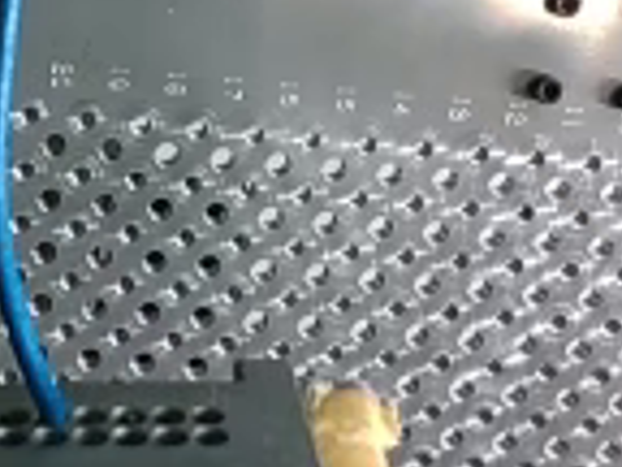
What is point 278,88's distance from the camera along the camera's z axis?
1.519ft

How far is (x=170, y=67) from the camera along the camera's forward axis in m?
0.454

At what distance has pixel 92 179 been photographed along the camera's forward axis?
461 mm

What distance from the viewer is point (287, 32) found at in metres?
0.458

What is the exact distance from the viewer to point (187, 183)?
471mm

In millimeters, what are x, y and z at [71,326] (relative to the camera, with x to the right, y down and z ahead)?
(-89, 35, 480)

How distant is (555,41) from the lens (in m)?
0.476

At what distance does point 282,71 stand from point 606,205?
0.129 meters

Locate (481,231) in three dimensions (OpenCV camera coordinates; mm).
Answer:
(61, -1, 493)

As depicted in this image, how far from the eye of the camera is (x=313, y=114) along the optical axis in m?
0.468

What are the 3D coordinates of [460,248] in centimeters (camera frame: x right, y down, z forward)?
(5.3, 0.6, 49.4)

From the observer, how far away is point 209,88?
459mm

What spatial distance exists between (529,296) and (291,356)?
90 mm

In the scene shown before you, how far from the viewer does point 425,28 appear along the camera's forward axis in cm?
46.6
